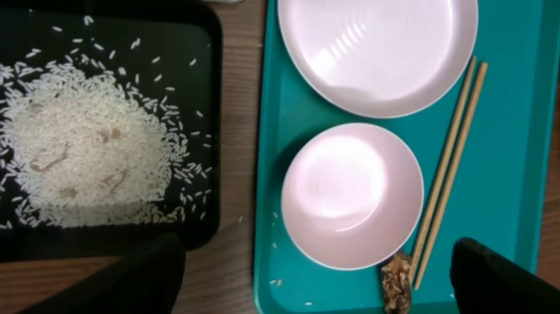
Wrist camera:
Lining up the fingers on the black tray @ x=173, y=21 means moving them 12 centimeters left and 4 centimeters up.
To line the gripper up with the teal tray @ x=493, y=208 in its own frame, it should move 19 centimeters right and 15 centimeters down.
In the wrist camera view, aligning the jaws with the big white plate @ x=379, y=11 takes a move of 6 centimeters right and 4 centimeters up.
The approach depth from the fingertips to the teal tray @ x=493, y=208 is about 21 centimeters.
